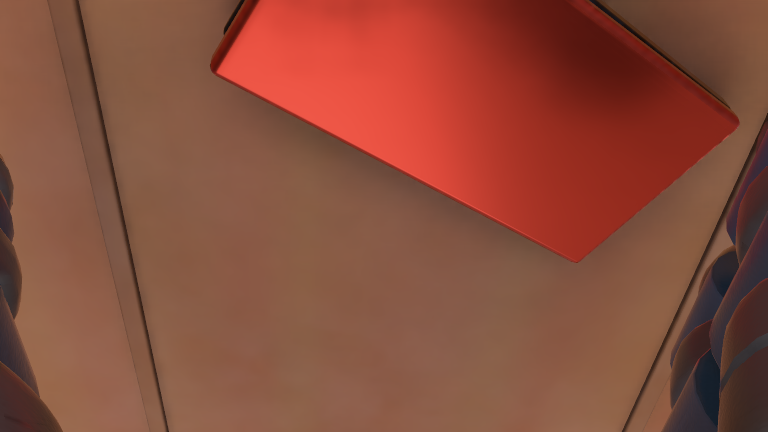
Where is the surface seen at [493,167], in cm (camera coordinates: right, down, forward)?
(2.4, -1.0, 14.7)

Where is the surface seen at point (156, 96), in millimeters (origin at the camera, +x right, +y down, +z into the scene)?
(-52, -27, 157)

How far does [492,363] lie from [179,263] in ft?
0.320

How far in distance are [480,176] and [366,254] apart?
0.048 metres

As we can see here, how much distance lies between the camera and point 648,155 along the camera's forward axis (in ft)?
0.487

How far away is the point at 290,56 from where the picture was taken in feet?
0.415

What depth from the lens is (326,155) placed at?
16.6 cm

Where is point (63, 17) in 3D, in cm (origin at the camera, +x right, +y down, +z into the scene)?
(-6.7, -4.2, 14.4)

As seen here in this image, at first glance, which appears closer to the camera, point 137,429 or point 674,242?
point 674,242

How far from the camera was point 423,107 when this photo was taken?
0.446 ft

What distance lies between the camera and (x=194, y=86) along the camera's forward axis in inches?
6.11

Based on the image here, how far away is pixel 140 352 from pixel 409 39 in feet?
0.442

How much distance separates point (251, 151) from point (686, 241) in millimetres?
114

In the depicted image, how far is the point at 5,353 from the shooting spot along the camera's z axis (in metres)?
0.081

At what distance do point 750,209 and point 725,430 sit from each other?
35 millimetres

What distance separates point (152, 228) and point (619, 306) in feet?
0.428

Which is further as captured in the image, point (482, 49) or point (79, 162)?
point (79, 162)

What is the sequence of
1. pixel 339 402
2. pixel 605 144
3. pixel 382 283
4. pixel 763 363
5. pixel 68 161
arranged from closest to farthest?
pixel 763 363 → pixel 605 144 → pixel 68 161 → pixel 382 283 → pixel 339 402

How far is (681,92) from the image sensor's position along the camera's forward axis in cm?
13.8

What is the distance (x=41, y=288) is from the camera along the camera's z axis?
0.194 metres

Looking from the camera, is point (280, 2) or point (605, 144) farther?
point (605, 144)

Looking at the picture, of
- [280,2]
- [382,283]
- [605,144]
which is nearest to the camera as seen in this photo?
[280,2]

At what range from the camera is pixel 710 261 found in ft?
0.595
